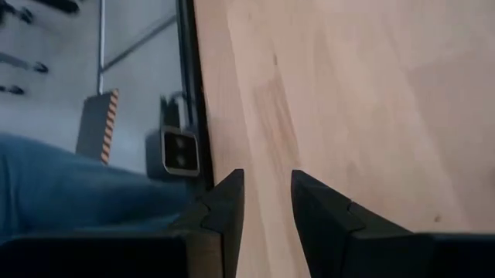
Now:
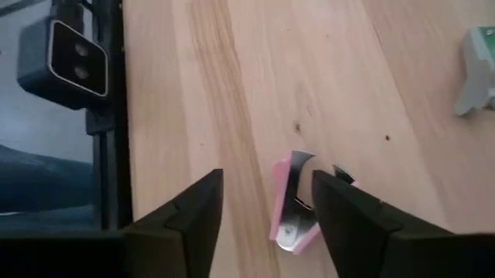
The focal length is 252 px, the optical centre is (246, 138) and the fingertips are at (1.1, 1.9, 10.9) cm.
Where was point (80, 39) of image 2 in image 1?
[179, 136]
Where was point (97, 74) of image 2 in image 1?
[191, 158]
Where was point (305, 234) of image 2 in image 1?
out of view
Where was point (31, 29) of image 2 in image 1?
[151, 138]
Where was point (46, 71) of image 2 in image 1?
[162, 168]
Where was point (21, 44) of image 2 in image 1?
[146, 149]
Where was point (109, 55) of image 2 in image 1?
[197, 135]
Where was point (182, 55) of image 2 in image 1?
[251, 135]
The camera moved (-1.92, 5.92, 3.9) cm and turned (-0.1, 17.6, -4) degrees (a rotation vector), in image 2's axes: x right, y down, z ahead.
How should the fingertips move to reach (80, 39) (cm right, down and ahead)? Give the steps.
Match in image 1: (179, 136)
Lens distortion: small
With the camera's turn undone = (179, 136) rotated by (0.1, -17.6, 4) degrees = (86, 127)
Disparity in y = 127 − 39 = 88 px
Pixels from centre = 127 − 138 = -11 px
Depth = (focal length × move down − pixels from centre × move ahead) ÷ disparity = (252 × 5.92 − (-11) × 3.9) ÷ 88 = (1491.84 − (-42.9)) ÷ 88 = 1534.74 ÷ 88 = 17.4 cm
Right of the camera ≈ -11.6 cm
Down from the camera ≈ -6.9 cm
From the fingertips = (right, down, depth) − fingertips = (-11.6, -6.9, 17.4) − (1.1, 1.9, 10.9) = (-12.7, -8.8, 6.5) cm
Between the fingers? no
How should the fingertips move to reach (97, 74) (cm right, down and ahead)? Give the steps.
Match in image 1: (191, 158)
Lens distortion: small
With the camera's turn undone = (191, 158) rotated by (0.1, -17.6, 4) degrees = (100, 153)
Disparity in y = 153 − 74 = 79 px
Pixels from centre = 153 − 138 = 15 px
Depth = (focal length × move down − pixels from centre × move ahead) ÷ disparity = (252 × 5.92 − 15 × 3.9) ÷ 79 = (1491.84 − 58.5) ÷ 79 = 1433.34 ÷ 79 = 18.1 cm
Right of the camera ≈ -10.9 cm
Down from the camera ≈ -4.6 cm
From the fingertips = (right, down, depth) − fingertips = (-10.9, -4.6, 18.1) − (1.1, 1.9, 10.9) = (-12.0, -6.5, 7.2) cm
Between the fingers? no
